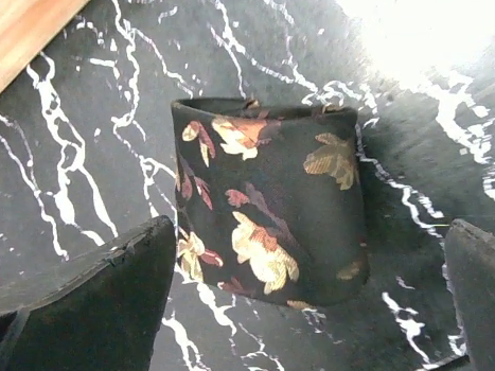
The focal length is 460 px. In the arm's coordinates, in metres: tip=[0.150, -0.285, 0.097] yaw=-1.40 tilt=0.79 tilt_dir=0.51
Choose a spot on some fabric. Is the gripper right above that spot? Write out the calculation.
Fabric: pixel (269, 191)
Where the gripper would land: (332, 211)
Gap right in the image: about -0.023 m
Gap up in the image: about 0.008 m
Image right, in the arm's axes = (cos(yaw), sin(yaw)) = (cos(-1.40), sin(-1.40)) = (0.170, -0.985)
Image up, in the arm's axes = (-sin(yaw), cos(yaw)) = (0.985, 0.170)
Move = gap right * image right + gap up * image up = -0.023 * (0.170, -0.985) + 0.008 * (0.985, 0.170) = (0.004, 0.024) m
Target = tip + move = (0.150, -0.285) + (0.004, 0.024) = (0.154, -0.261) m
Length of the move = sqrt(0.004^2 + 0.024^2) = 0.024 m
Lined up (within 0.02 m)? 0.024 >= 0.02, so no
